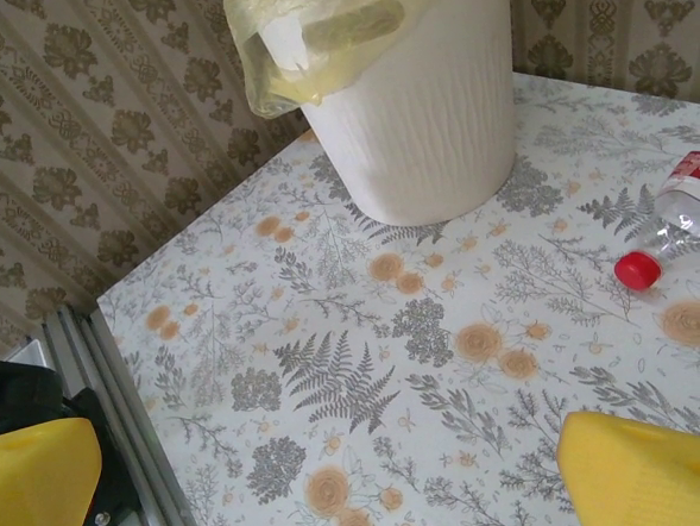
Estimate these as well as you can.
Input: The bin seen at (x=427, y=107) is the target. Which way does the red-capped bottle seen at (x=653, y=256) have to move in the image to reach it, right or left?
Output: Left
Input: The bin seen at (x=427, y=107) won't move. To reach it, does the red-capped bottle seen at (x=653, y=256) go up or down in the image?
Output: Up
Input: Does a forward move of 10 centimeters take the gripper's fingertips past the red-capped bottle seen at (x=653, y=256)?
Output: Nope
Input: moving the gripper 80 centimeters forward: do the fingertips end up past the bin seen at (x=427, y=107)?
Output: Yep
